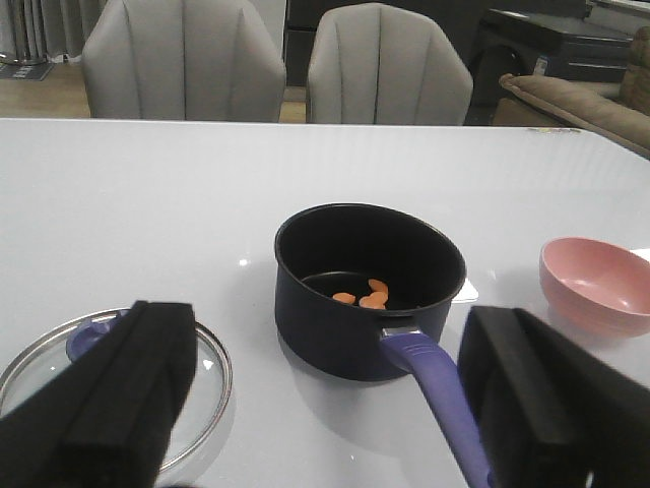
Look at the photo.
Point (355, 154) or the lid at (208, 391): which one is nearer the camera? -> the lid at (208, 391)
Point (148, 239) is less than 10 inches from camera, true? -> no
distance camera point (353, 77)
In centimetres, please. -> around 133.0 centimetres
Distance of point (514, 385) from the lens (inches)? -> around 3.4 inches
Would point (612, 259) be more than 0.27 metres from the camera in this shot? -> yes
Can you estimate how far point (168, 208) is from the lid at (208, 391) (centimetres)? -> around 29.3 centimetres
